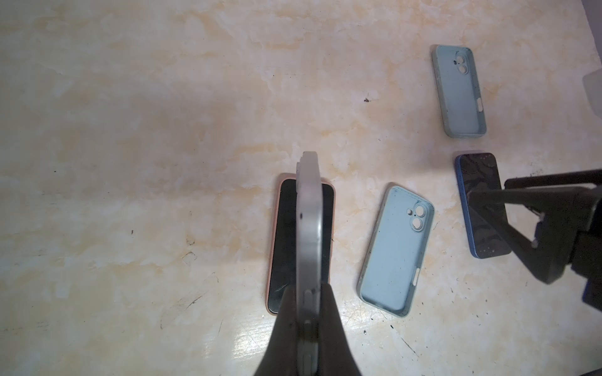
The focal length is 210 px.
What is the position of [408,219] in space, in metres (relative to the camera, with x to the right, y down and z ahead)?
(0.147, 0.053, 0.298)

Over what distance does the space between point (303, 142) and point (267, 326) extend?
21.4cm

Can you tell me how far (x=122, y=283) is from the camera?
22.1cm

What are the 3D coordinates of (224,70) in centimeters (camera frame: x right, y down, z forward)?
(-10.6, -13.6, 28.0)

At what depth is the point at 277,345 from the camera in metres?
0.06

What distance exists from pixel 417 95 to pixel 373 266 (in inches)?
10.11

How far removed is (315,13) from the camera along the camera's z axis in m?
0.32

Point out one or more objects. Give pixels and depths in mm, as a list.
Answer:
- phone (309, 228): 62 mm

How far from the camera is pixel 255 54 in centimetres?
29.3

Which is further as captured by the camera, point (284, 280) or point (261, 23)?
point (261, 23)

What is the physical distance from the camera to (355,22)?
0.34 meters

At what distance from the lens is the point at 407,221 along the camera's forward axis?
29.7cm

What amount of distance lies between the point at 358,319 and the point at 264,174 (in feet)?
0.68

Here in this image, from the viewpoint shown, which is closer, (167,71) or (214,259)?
(214,259)

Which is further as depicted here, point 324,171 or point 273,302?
point 324,171

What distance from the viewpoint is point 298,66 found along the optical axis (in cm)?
30.3

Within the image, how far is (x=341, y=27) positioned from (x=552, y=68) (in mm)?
445

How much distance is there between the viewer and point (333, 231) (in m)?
0.27
